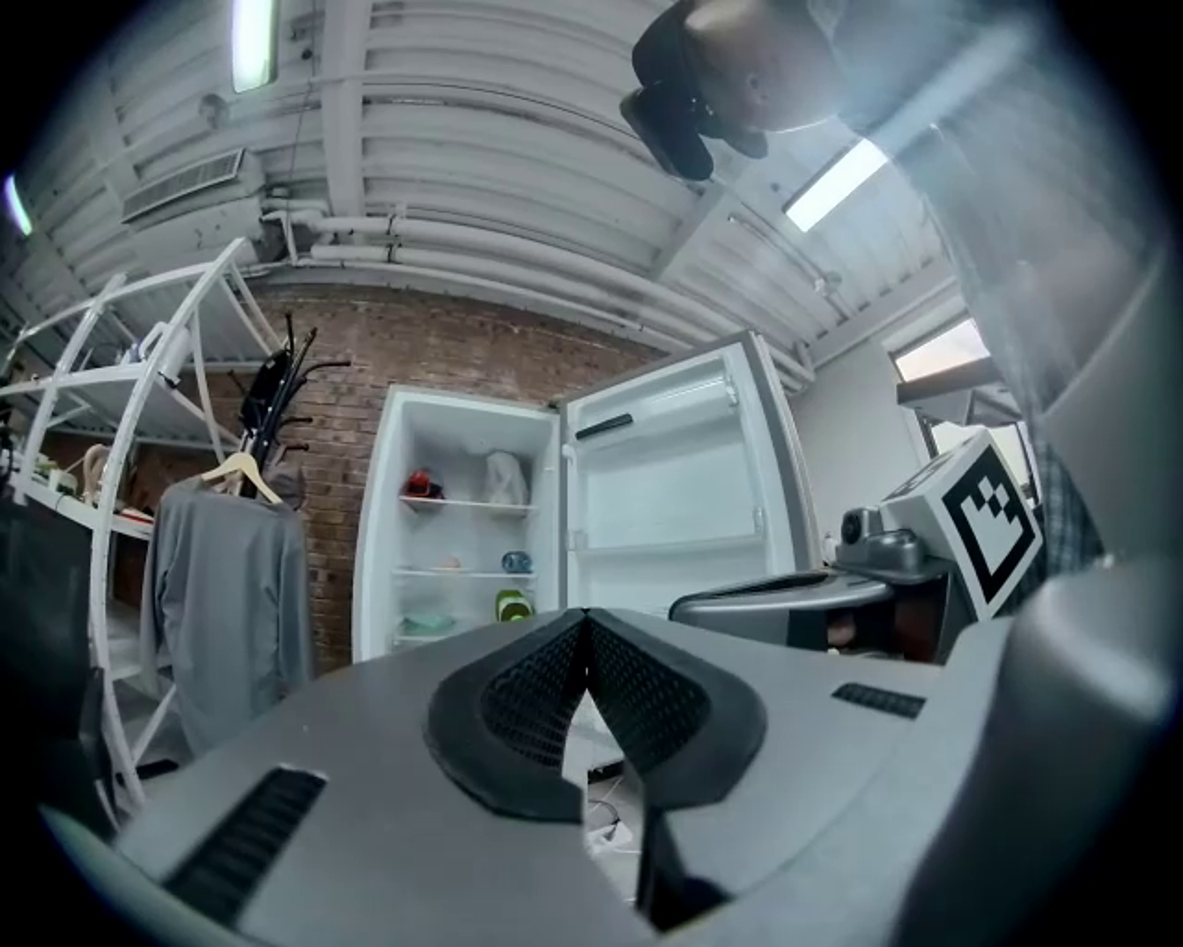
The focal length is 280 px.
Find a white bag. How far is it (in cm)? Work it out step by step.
Position in the image: (503, 472)
Opposite edges: (506, 454), (506, 504)
Span in the image = 504 − 454 = 50 px
True span ≈ 17.0 cm
Distance = focal length × true span / span in the image = 280 × 17.0 / 50 = 95.2 cm
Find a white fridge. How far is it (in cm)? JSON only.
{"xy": [668, 485], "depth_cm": 50.2}
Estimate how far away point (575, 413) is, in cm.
68.0
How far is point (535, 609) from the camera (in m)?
0.774
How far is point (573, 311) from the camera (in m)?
1.685
